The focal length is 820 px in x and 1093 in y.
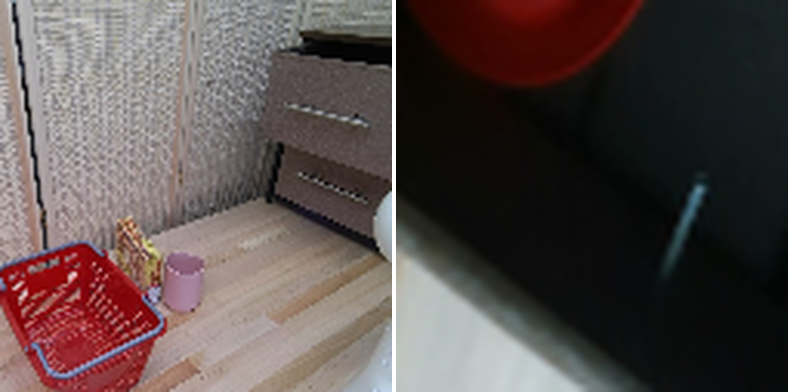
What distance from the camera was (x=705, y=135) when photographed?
0.36 meters

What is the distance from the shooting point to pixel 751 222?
361mm

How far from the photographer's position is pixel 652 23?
0.35 m

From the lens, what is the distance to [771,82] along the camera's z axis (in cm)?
35.6

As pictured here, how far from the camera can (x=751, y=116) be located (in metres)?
0.36

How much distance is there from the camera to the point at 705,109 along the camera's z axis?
35.8 cm

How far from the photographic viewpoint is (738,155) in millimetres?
359
